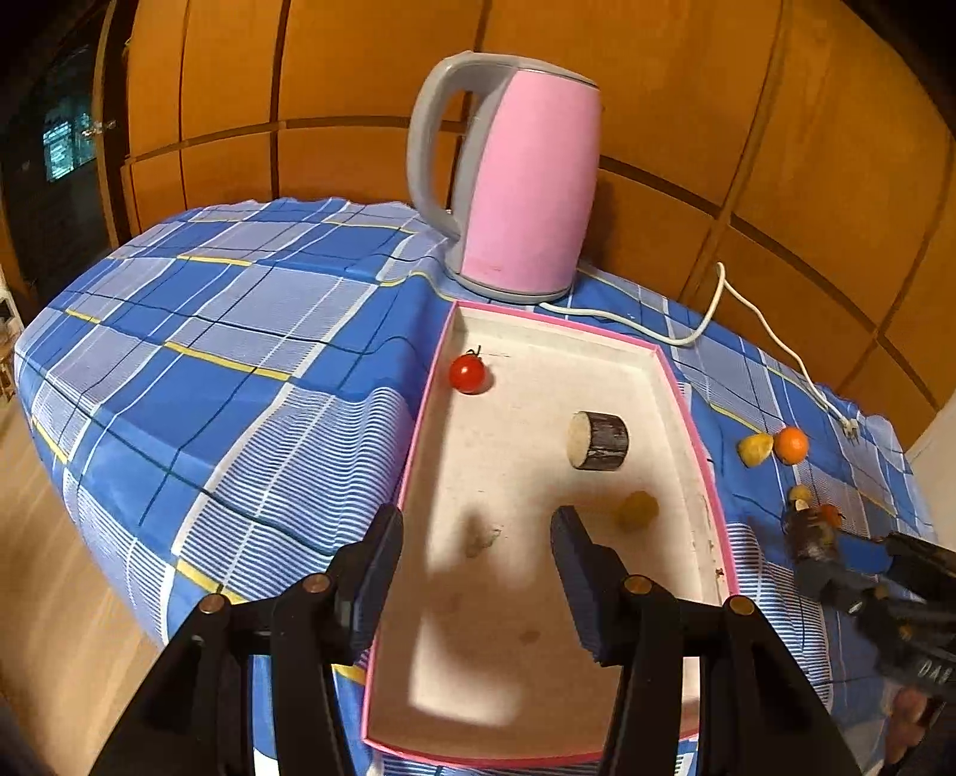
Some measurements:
Q1. How wide is the cherry tomato @ x=466, y=375 where the fingers would close on it?
A1. Somewhere near 0.026 metres.

Q2. From the camera, how far is the pink kettle?
A2. Maybe 0.261 metres.

